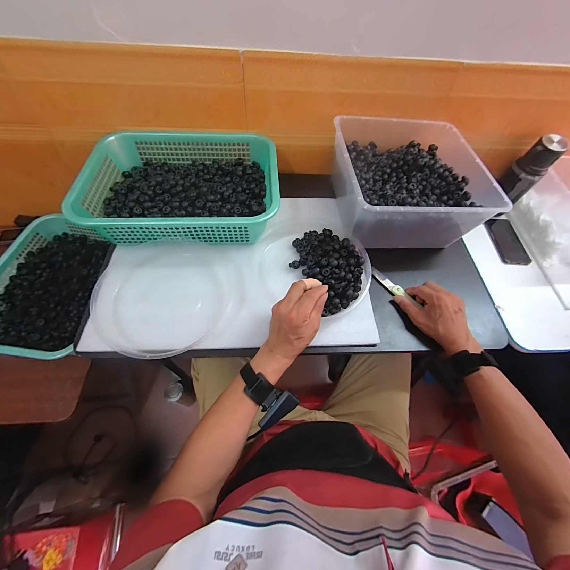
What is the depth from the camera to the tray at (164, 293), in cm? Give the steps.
Edge pixels: (90, 300), (226, 300)
True size across the view ≈ 25.2 cm
Size in pixels = 226 − 90 = 136 px
Focal length ≈ 260 px
Distance = focal length × true size ÷ size in pixels = 260 × 25.2 ÷ 136 = 48.2 cm
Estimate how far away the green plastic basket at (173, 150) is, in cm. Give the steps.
Edge pixels: (61, 203), (280, 203)
True size across the view ≈ 47.6 cm
Size in pixels = 280 − 61 = 219 px
Distance = focal length × true size ÷ size in pixels = 260 × 47.6 ÷ 219 = 56.5 cm
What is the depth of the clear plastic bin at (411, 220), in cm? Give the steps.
Edge pixels: (336, 203), (511, 203)
True size across the view ≈ 39.4 cm
Size in pixels = 511 − 336 = 175 px
Distance = focal length × true size ÷ size in pixels = 260 × 39.4 ÷ 175 = 58.5 cm
